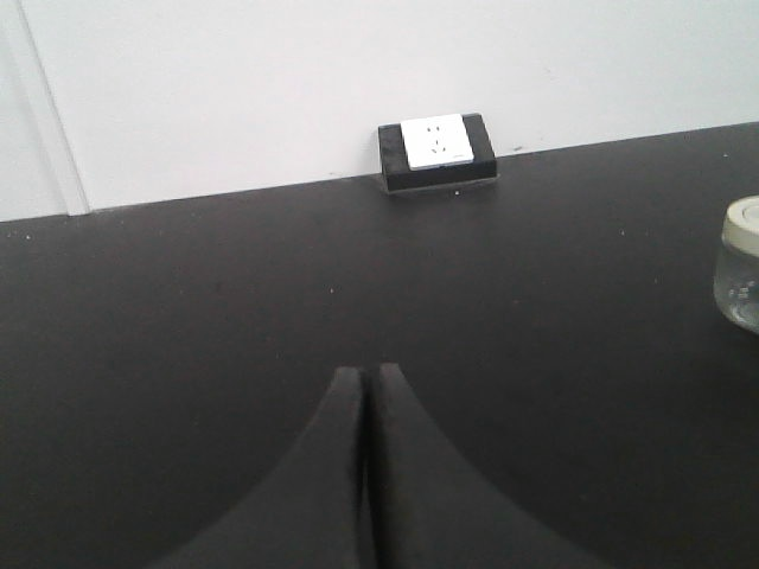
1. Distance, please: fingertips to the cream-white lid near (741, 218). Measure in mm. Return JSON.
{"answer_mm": 377}
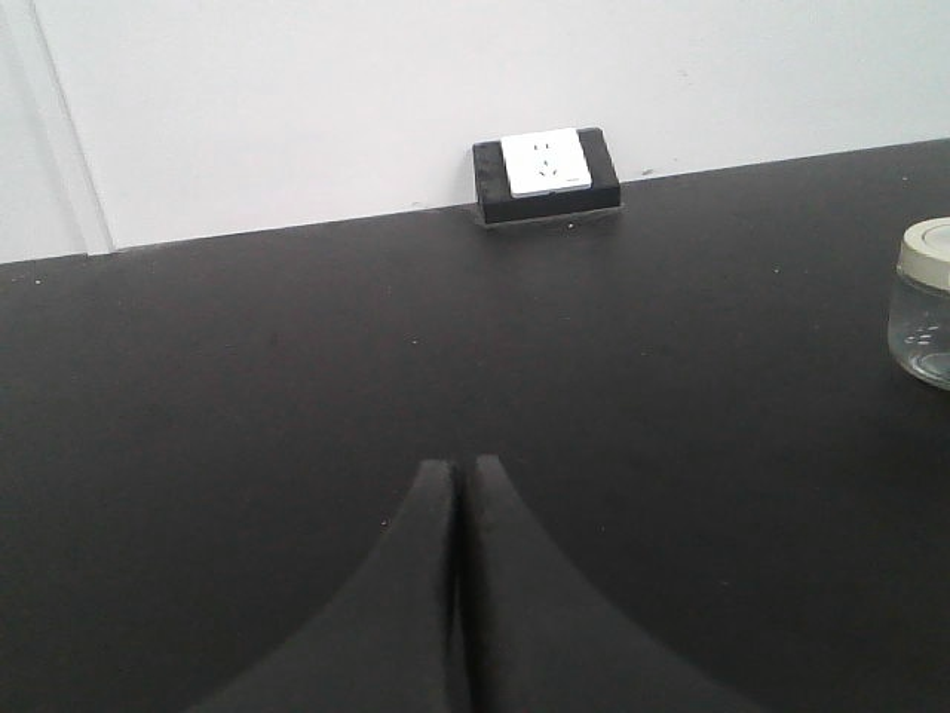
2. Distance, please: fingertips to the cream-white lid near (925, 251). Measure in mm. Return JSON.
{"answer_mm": 374}
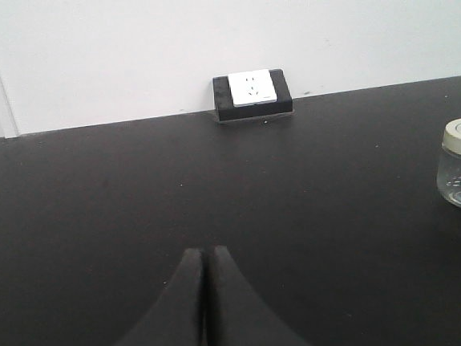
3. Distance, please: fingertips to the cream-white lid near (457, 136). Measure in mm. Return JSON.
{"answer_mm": 374}
